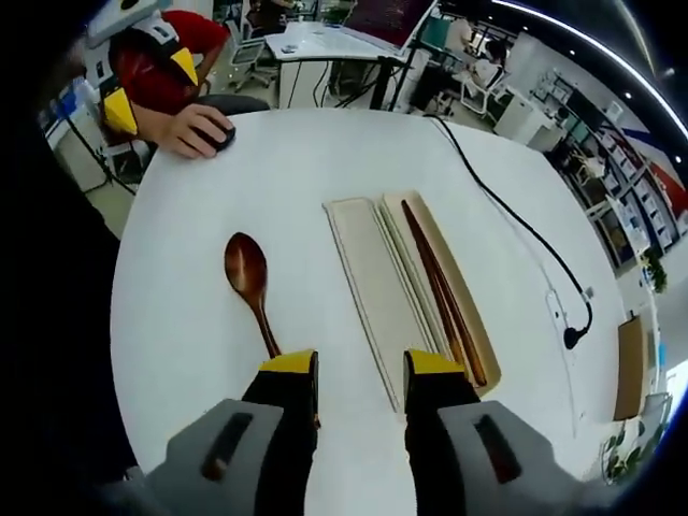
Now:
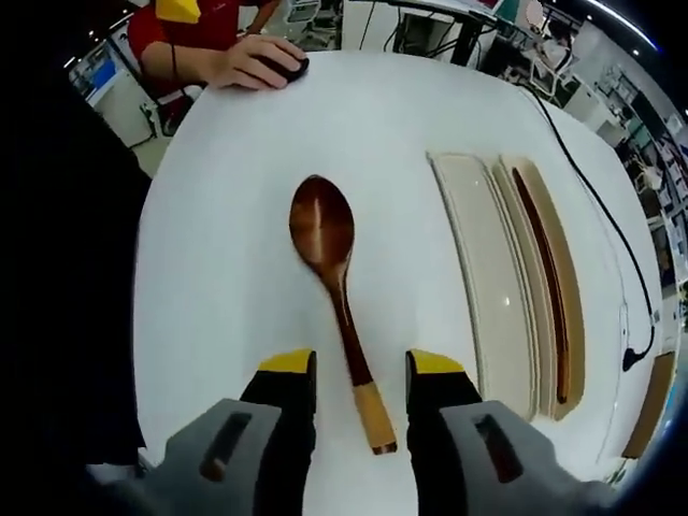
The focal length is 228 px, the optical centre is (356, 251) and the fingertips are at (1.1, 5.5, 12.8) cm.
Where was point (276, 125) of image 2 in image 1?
[209, 191]
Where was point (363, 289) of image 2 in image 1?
[276, 308]
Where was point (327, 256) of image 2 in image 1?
[249, 288]
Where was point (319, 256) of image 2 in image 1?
[244, 287]
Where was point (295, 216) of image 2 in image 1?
[227, 263]
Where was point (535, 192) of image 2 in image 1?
[422, 219]
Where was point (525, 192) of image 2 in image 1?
[412, 220]
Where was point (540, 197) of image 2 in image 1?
[426, 222]
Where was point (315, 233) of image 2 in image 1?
[240, 273]
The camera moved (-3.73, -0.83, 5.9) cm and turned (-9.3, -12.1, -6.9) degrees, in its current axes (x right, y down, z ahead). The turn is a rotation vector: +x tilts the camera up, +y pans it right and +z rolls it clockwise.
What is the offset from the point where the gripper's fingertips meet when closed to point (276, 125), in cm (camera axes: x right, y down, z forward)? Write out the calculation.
Match in image 1: (209, 191)
Lens distortion: too large to triangulate
Estimated depth ≈ 18.4 cm
Right of the camera ≈ -7.6 cm
Down from the camera ≈ -12.0 cm
From the fingertips = (right, down, depth) − fingertips = (-7.6, -12.0, 18.4) − (1.1, 5.5, 12.8) = (-8.7, -17.5, 5.6) cm
Between the fingers? no
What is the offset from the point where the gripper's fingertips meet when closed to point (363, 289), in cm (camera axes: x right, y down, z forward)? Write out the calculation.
Match in image 1: (276, 308)
Lens distortion: too large to triangulate
Estimated depth ≈ 13.8 cm
Right of the camera = (x − centre x) × depth / focal length = (363 − 356) × 13.8 / 228 = 0.4 cm
Down from the camera = (y − centre y) × depth / focal length = (289 − 251) × 13.8 / 228 = 2.3 cm
From the fingertips = (right, down, depth) − fingertips = (0.4, 2.3, 13.8) − (1.1, 5.5, 12.8) = (-0.7, -3.2, 1.0) cm
Between the fingers? no
